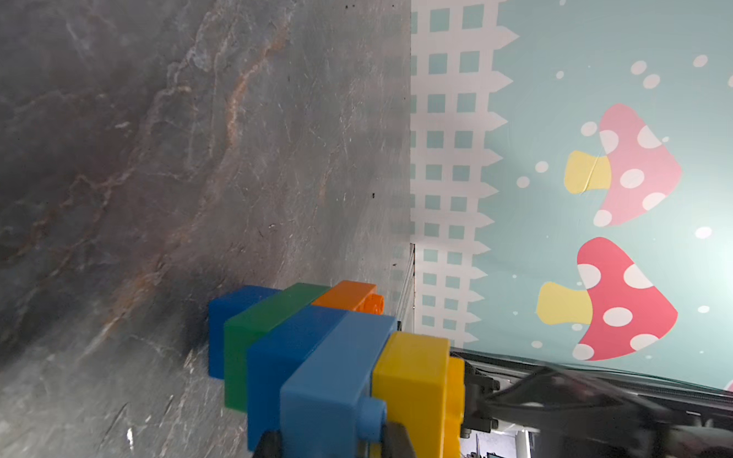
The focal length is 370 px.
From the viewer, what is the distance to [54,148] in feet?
0.278

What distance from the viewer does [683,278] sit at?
28.02 inches

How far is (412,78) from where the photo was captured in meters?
0.666

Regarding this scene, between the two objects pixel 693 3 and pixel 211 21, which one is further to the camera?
pixel 693 3

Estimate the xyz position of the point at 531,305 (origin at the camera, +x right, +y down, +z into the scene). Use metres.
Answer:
(0.342, 0.153, 0.816)

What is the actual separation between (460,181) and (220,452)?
64.5cm

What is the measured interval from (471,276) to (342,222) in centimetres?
57.0

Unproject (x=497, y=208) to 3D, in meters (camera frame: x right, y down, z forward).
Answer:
(0.242, -0.035, 0.736)

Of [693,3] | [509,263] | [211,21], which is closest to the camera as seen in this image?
[211,21]

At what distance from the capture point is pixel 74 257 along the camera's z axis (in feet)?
0.295

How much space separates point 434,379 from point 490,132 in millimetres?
642

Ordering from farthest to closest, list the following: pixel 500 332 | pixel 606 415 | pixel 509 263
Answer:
pixel 500 332 → pixel 509 263 → pixel 606 415

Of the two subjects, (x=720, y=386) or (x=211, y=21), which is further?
(x=720, y=386)

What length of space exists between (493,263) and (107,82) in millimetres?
777

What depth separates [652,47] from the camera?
57.3 centimetres

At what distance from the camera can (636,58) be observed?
0.583 meters

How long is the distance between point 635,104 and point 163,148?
691mm

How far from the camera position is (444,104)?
2.211ft

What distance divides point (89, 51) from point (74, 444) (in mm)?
101

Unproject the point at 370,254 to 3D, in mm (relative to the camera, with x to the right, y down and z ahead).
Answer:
(3, 28, 430)

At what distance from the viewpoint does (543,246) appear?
748 millimetres

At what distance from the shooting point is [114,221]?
102 mm

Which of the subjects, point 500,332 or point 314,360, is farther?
point 500,332
